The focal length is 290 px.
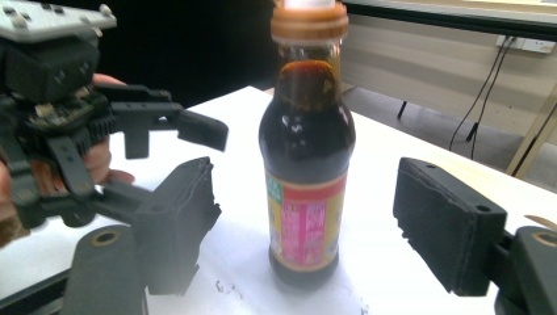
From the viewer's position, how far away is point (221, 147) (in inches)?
8.86

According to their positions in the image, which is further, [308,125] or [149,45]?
[149,45]

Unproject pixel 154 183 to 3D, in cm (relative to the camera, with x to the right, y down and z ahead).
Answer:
(-17.0, 3.6, 39.1)

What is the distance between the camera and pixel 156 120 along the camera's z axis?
0.704 feet

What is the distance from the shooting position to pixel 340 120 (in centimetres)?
17.2

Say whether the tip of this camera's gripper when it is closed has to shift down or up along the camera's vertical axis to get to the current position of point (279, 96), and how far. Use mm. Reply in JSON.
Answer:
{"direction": "up", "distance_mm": 43}

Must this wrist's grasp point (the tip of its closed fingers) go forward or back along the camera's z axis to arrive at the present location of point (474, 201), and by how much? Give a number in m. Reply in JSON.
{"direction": "back", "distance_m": 0.043}

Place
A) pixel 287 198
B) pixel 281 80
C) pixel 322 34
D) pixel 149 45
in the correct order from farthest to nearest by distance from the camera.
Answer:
pixel 149 45 → pixel 287 198 → pixel 281 80 → pixel 322 34

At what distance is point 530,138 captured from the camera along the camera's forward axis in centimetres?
119.2

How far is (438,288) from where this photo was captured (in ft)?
0.847

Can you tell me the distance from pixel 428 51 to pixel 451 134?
1.933 feet

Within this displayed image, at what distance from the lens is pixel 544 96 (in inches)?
43.20

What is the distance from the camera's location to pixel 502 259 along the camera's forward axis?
0.211 ft

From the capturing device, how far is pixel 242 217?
336mm

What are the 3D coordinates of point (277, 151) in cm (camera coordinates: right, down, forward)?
(0.0, -0.3, 17.6)

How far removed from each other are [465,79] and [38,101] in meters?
1.473

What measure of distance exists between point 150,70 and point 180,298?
33.32 inches

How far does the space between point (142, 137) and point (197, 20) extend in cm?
87.5

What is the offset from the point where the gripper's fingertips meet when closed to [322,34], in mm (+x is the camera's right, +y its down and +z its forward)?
(13, -67, 28)

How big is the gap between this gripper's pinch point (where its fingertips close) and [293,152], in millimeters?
60

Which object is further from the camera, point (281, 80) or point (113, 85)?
point (113, 85)

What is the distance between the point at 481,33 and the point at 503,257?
140.2 centimetres

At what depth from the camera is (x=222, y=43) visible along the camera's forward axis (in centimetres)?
104.7

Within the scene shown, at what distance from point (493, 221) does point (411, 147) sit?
17.35 inches

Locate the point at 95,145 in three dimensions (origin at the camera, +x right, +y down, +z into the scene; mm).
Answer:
(-126, -8, 196)

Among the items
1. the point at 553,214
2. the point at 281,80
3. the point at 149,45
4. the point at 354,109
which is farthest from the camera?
the point at 354,109

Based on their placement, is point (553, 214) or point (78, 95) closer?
point (78, 95)
